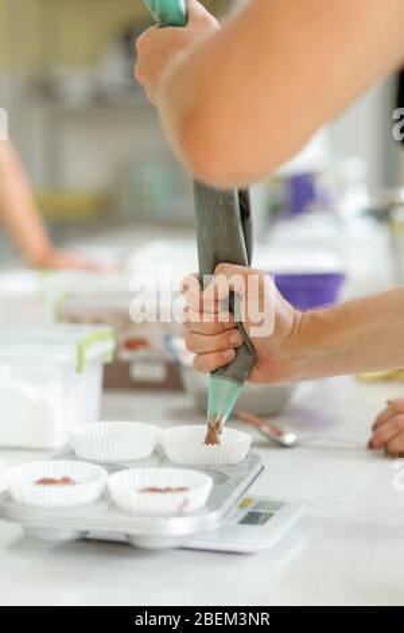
The distance separating the paper cupcake liner @ (156, 500) and the purple plastic bowl @ (310, 288) is roughly 79 cm.
The maximum extent of the paper cupcake liner @ (156, 500) is roughly 8 cm.
In reality, the piping bag tip is 2 cm wide.
